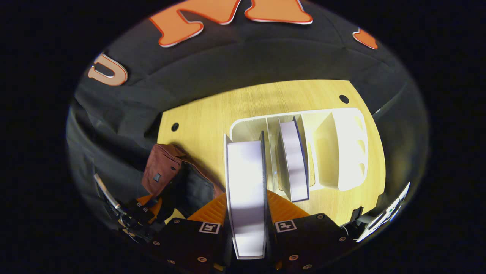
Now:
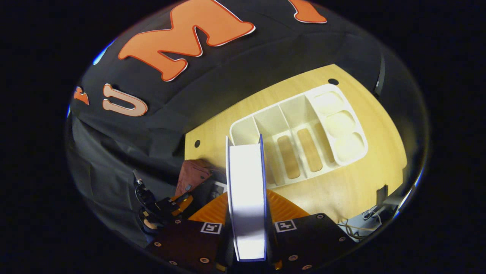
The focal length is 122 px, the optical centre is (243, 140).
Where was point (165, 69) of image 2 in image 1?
[169, 31]
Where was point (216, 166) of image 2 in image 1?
[193, 158]
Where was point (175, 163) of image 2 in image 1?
[145, 145]
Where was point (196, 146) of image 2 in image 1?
[173, 129]
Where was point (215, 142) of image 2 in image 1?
[199, 130]
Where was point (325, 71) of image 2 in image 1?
[338, 85]
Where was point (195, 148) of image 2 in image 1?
[172, 132]
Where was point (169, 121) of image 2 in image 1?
[148, 96]
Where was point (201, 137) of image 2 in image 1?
[181, 120]
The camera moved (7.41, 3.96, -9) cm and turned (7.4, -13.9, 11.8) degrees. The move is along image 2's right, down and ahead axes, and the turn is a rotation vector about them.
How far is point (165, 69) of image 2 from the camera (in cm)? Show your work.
Same point in image 1: (169, 31)
Lens distortion: too large to triangulate
Depth ≈ 27.1 cm
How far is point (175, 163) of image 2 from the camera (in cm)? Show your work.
Same point in image 1: (145, 145)
Lens distortion: too large to triangulate
Depth ≈ 75.7 cm
